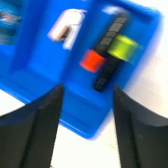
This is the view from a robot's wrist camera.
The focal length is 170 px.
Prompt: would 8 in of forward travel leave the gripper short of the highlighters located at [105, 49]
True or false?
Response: false

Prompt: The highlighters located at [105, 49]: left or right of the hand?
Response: right

